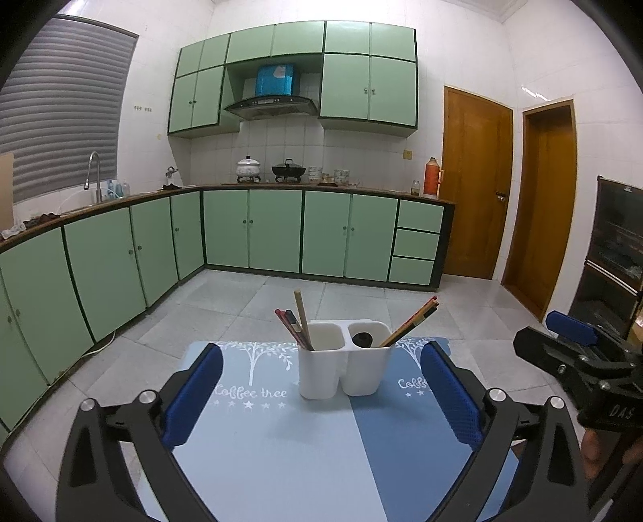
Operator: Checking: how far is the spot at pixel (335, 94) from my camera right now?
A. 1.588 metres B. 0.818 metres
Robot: A
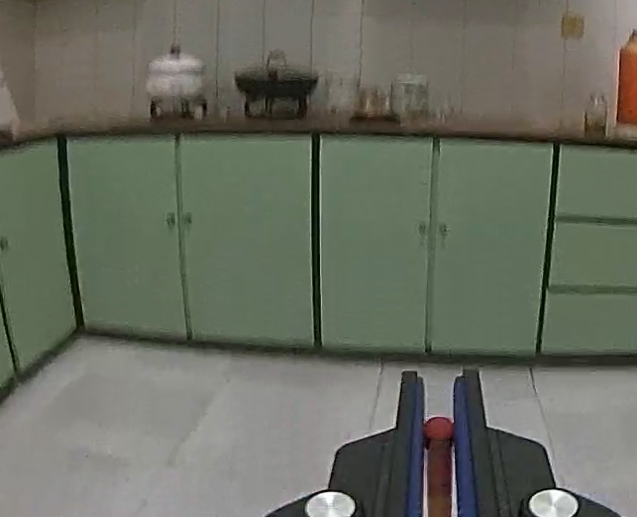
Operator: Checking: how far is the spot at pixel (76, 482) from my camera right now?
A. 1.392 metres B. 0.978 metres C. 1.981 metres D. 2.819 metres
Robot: A
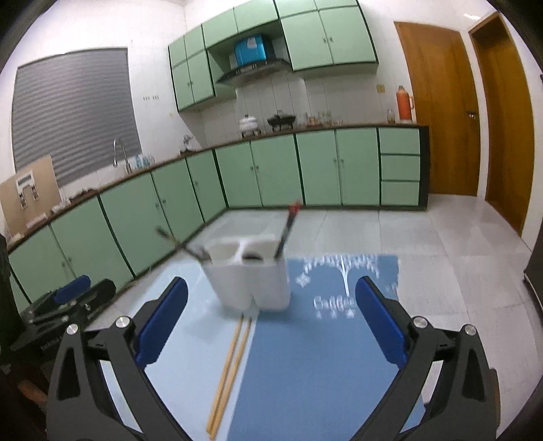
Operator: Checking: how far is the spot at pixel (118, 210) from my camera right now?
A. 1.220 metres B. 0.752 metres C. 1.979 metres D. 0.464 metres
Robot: A
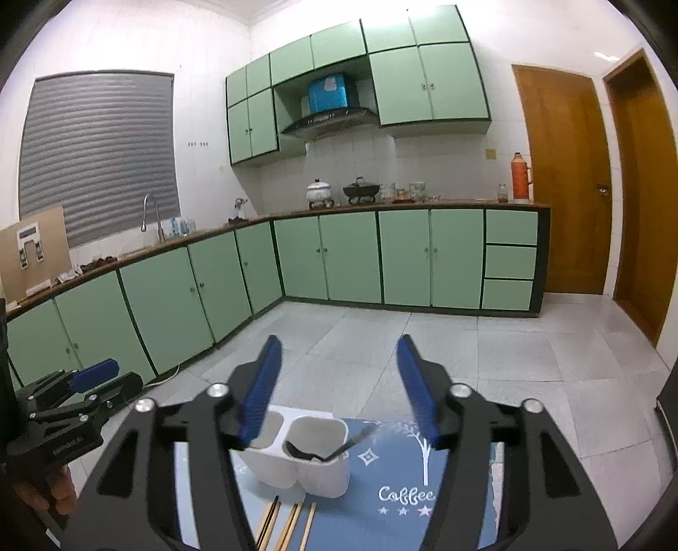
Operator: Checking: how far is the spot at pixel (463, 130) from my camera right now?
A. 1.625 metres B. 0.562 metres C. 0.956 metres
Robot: A
